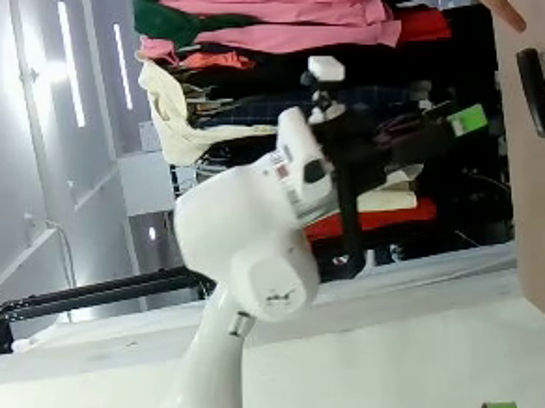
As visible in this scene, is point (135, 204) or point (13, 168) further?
point (135, 204)

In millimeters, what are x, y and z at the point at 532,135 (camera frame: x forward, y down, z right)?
(885, -97, 358)

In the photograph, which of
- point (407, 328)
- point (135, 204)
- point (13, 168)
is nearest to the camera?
point (407, 328)

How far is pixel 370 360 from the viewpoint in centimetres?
206.1

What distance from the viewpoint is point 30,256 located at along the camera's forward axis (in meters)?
3.672

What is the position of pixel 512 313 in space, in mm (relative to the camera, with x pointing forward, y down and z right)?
(2030, 345, 758)

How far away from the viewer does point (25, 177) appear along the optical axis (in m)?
3.854

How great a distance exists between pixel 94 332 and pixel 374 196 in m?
1.081

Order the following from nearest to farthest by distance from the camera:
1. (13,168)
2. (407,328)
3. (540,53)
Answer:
(540,53), (407,328), (13,168)

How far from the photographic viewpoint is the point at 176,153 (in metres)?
2.104

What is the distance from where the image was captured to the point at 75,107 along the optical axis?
513.3 cm

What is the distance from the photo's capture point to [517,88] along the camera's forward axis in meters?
0.902

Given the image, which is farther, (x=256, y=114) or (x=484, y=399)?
(x=484, y=399)

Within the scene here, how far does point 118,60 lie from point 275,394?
4.898 metres

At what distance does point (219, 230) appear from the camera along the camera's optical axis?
68.3cm

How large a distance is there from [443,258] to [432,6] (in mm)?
1004

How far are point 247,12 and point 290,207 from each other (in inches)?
50.19

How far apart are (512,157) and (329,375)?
1270 mm

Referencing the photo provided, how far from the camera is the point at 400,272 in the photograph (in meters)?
2.395

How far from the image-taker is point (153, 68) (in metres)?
2.032

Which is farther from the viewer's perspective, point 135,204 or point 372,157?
point 135,204

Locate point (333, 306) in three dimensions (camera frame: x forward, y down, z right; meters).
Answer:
(2.164, 0.331, 0.196)

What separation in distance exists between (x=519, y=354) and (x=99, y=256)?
3740 mm
